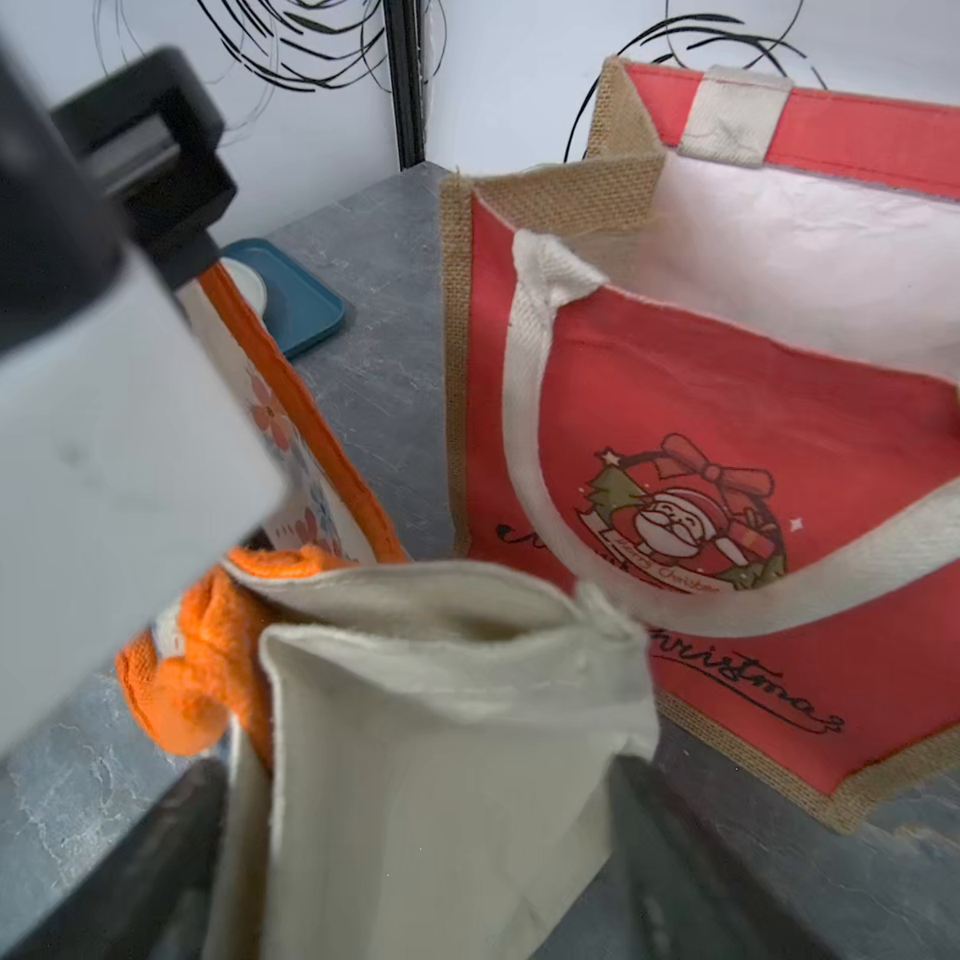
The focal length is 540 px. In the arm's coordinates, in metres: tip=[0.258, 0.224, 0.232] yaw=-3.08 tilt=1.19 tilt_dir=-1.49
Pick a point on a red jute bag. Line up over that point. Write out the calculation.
Red jute bag: at (933, 448)
Where the gripper would land: (436, 912)
Offset right in the image: about 0.142 m
Offset up in the image: about 0.081 m
Image right, in the arm's axes = (cos(yaw), sin(yaw)) = (cos(-3.08), sin(-3.08)) = (-0.998, -0.062)
Image up, in the arm's axes = (-sin(yaw), cos(yaw)) = (0.062, -0.998)
Move = offset right * image right + offset up * image up = 0.142 * (-0.998, -0.062) + 0.081 * (0.062, -0.998) = (-0.137, -0.090) m
Goal = tip + move = (0.258, 0.224) + (-0.137, -0.090) = (0.121, 0.134) m
Length of the move = sqrt((-0.137)^2 + (-0.090)^2) = 0.164 m
Lined up to begin with (within 0.02 m)? 0.164 >= 0.02, so no
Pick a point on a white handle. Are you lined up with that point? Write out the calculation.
White handle: at (927, 538)
Where the gripper would land: (436, 912)
Offset right in the image: about 0.142 m
Offset up in the image: about 0.065 m
Image right, in the arm's axes = (cos(yaw), sin(yaw)) = (cos(-3.08), sin(-3.08)) = (-0.998, -0.062)
Image up, in the arm's axes = (-sin(yaw), cos(yaw)) = (0.062, -0.998)
Move = offset right * image right + offset up * image up = 0.142 * (-0.998, -0.062) + 0.065 * (0.062, -0.998) = (-0.138, -0.074) m
Goal = tip + move = (0.258, 0.224) + (-0.138, -0.074) = (0.120, 0.150) m
Length of the move = sqrt((-0.138)^2 + (-0.074)^2) = 0.157 m
Lined up (within 0.02 m)? 0.157 >= 0.02, so no
